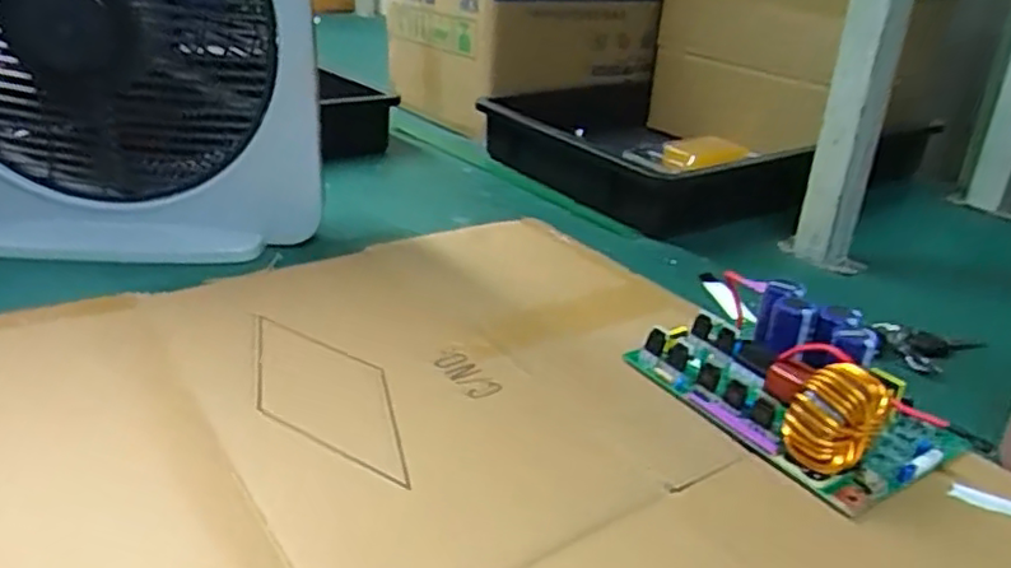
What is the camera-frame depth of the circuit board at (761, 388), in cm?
52.5
